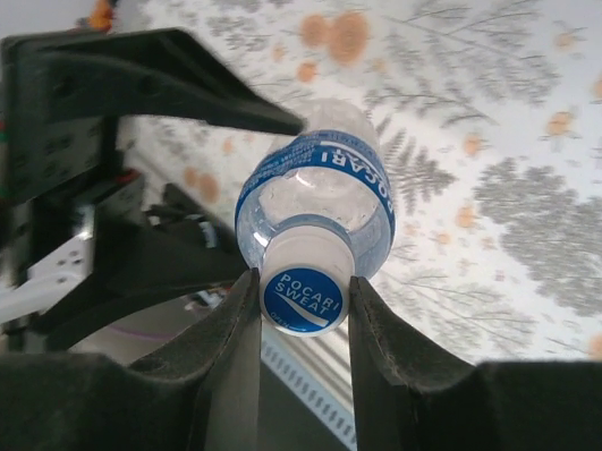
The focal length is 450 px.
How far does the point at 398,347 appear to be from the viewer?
0.084 metres

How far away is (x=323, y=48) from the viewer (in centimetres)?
42.4

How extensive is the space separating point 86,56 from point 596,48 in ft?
0.988

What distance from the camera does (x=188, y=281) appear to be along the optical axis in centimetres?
24.8

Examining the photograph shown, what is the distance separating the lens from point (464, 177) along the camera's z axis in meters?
0.355

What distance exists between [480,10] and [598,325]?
245 millimetres

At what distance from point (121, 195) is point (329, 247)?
148mm

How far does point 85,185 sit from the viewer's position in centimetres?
22.6

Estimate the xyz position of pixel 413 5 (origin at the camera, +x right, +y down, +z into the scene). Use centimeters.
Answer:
(9.2, -18.0, 35.9)

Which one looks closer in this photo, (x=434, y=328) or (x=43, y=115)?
(x=43, y=115)

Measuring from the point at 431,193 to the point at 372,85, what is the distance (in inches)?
4.34

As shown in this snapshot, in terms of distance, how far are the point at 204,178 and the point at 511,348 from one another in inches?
15.98

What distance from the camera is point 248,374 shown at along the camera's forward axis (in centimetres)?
8.8

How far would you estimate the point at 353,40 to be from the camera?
0.402 m

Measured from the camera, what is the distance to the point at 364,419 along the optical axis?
0.086 metres

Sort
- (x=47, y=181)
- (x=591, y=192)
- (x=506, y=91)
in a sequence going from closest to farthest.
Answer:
(x=47, y=181) < (x=591, y=192) < (x=506, y=91)

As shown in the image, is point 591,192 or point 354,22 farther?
point 354,22

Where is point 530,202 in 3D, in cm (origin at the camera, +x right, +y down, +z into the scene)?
(17.0, -1.7, 32.5)

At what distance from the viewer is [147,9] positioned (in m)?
0.602

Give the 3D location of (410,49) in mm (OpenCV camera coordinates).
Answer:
(92, -147, 367)

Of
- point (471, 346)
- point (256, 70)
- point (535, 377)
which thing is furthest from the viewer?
point (256, 70)

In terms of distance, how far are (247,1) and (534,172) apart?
34.4 centimetres

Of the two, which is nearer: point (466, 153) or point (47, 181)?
point (47, 181)
